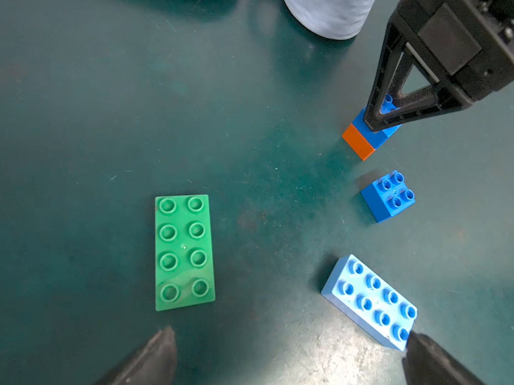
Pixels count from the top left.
**If this photo were mirrored horizontally, would the long green plastic brick located at 184,269 appear to the right or left of the light blue brick located at 356,290?**
Right.

**A mislabeled point sits on the long green plastic brick located at 184,269 although it was supposed to mark the light blue brick located at 356,290. Is the mistake an offset to the left or right?**
Left.

